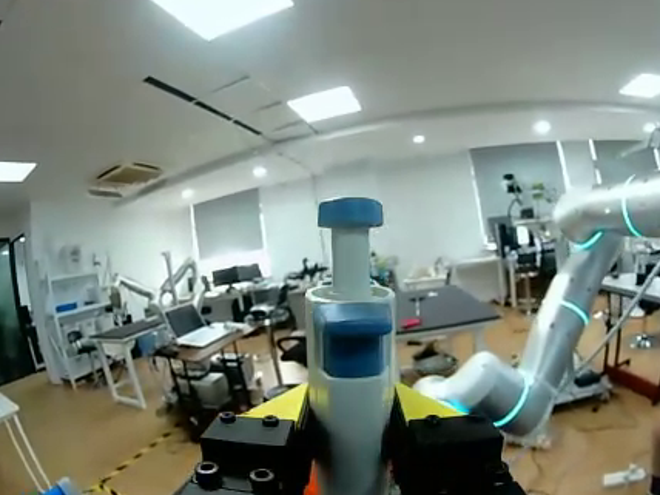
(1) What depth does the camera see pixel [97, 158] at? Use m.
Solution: about 2.841 m
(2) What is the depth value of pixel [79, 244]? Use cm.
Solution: about 382.2 cm
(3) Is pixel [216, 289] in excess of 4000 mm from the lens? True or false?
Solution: true
